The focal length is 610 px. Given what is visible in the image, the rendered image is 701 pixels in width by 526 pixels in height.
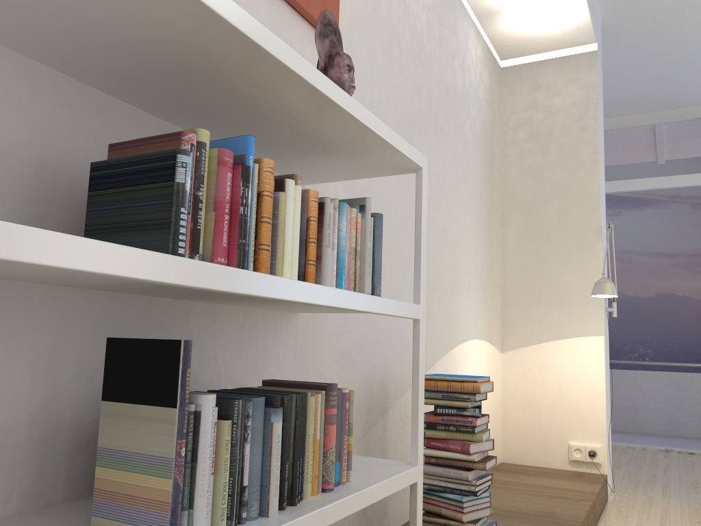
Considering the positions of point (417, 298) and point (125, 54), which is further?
point (417, 298)

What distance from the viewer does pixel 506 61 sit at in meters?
4.79

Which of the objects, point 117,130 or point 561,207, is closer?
point 117,130

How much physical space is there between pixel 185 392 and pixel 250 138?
1.66 feet

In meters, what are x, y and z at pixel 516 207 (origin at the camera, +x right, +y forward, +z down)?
(1.26, 4.60, -0.42)

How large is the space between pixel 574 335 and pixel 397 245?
6.81 feet

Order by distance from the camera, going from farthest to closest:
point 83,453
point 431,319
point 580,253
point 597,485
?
point 580,253
point 597,485
point 431,319
point 83,453

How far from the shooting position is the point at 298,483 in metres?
1.30

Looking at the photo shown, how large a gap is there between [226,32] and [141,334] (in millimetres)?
737

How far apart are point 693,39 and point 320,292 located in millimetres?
5139

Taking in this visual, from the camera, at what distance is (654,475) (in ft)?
16.2

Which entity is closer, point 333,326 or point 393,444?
point 333,326

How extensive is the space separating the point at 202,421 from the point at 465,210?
301cm

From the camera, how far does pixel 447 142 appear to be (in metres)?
3.54

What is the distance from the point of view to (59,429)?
1.24 meters

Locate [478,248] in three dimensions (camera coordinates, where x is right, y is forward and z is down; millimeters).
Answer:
(858, 4057, -98)

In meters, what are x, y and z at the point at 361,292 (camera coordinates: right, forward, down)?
(0.03, 1.64, 0.08)

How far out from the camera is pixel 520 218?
4570 millimetres

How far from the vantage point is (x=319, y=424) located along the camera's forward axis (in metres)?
1.39

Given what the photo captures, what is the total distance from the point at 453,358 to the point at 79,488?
99.0 inches

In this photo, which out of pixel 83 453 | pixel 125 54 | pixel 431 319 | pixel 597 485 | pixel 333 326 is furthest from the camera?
pixel 597 485

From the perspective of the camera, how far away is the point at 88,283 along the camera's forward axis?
3.88 feet

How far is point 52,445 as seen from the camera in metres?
1.23
